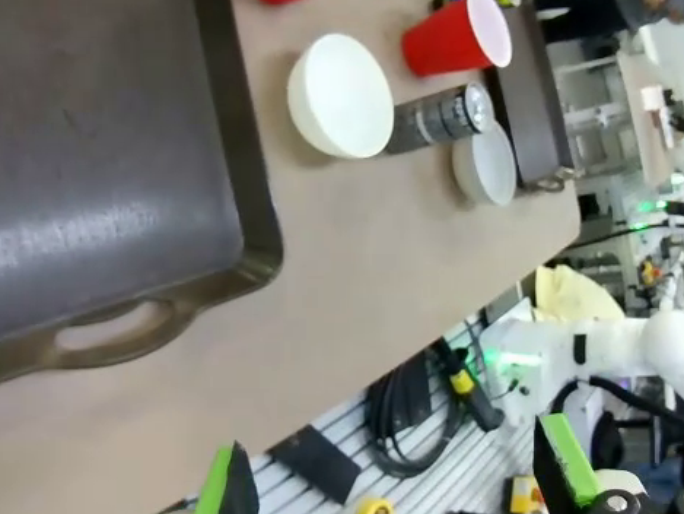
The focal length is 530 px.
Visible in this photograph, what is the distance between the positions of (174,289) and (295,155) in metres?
0.171

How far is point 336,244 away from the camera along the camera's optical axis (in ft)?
1.622

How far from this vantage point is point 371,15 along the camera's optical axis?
56.0cm

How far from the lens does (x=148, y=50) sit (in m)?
0.352

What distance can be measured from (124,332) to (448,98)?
346 millimetres

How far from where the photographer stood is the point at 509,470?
100.1 centimetres

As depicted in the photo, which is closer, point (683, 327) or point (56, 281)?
point (56, 281)

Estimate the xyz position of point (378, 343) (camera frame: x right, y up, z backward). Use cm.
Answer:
(3.6, -8.7, -52.4)

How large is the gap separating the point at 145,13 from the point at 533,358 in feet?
2.807

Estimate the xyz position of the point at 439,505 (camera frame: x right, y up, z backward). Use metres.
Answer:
(0.160, -0.417, -0.809)

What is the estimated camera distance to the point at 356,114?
1.475ft

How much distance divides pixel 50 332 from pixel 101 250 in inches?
2.54

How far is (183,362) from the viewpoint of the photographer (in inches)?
14.78

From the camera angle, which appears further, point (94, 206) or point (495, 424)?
point (495, 424)

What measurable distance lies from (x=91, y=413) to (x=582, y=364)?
0.852 meters

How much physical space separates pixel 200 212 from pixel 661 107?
8.745 ft

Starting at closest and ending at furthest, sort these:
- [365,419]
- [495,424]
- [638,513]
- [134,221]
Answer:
[638,513] < [134,221] < [365,419] < [495,424]

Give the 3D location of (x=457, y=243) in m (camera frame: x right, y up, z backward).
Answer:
(0.143, 0.017, -0.646)

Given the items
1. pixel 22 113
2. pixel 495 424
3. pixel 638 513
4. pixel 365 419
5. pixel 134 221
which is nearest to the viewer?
pixel 638 513

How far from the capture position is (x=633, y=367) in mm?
821

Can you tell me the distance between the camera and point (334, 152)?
0.442 m

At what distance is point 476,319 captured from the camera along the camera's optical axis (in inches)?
37.45

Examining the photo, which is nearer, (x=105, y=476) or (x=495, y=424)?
(x=105, y=476)
